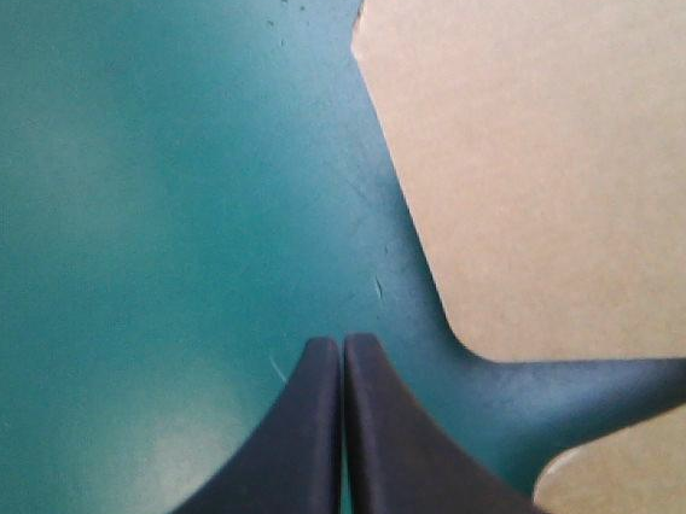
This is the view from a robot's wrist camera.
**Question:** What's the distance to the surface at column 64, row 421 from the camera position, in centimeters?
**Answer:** That's 24.4 cm.

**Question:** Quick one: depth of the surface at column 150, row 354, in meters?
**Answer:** Maybe 0.244 m.

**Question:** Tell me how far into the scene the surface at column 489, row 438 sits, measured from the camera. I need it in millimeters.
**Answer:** 227 mm from the camera.

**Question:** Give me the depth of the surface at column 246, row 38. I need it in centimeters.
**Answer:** 26.2 cm, roughly.

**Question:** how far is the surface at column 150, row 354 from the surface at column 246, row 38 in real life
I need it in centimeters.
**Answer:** Somewhere around 14.3 cm.

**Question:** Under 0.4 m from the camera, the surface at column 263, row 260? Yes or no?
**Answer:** yes

